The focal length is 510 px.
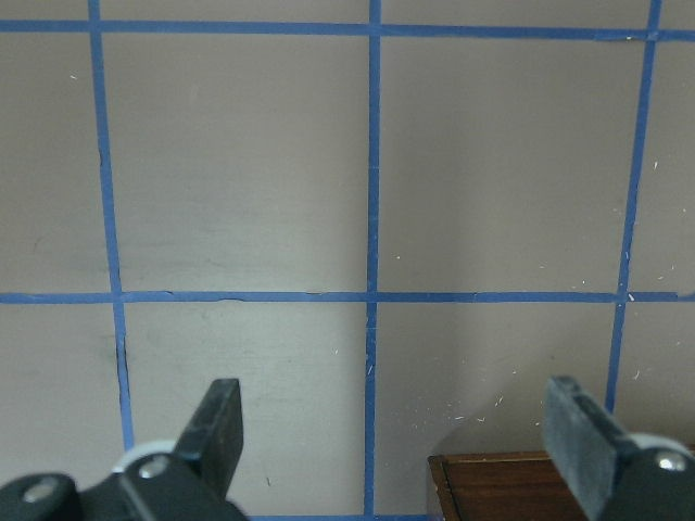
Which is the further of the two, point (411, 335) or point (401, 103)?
point (411, 335)

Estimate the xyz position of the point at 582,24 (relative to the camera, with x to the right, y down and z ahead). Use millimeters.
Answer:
(196, -203, 437)

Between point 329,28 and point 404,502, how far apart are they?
0.455m

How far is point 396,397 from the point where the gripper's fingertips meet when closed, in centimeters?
34.8

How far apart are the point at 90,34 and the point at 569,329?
0.504 metres

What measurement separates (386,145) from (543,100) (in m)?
0.145

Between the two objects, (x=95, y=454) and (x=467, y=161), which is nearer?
(x=467, y=161)

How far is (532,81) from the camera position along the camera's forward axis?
0.445 meters

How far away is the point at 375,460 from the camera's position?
0.504 m

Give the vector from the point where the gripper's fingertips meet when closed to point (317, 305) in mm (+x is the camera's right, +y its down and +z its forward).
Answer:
(-47, 5, 316)

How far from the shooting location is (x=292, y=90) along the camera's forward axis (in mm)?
441

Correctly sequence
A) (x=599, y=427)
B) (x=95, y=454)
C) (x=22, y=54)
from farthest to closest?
(x=95, y=454) > (x=22, y=54) > (x=599, y=427)

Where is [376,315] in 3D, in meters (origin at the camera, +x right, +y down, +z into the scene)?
(0.019, 0.053, 0.478)

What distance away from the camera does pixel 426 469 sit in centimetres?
50.6

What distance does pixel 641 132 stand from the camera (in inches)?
17.93

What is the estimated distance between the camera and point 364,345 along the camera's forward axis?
0.483 metres

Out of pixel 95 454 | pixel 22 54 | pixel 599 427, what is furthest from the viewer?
pixel 95 454

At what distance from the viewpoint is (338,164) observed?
45.3cm

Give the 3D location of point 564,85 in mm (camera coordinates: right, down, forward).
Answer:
(183, -154, 446)

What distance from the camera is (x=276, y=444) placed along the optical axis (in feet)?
1.636

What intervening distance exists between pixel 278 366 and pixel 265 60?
27.8 cm

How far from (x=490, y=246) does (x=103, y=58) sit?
37.8cm

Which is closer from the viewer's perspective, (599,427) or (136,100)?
(599,427)

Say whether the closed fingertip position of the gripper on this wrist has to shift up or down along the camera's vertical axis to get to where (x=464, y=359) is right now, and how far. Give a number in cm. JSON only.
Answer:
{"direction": "down", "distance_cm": 5.8}

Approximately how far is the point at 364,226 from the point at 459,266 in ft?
0.317

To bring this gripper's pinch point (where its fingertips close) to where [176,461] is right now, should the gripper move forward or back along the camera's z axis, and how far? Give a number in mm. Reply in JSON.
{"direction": "back", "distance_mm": 58}

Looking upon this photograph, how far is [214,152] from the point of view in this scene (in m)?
0.449
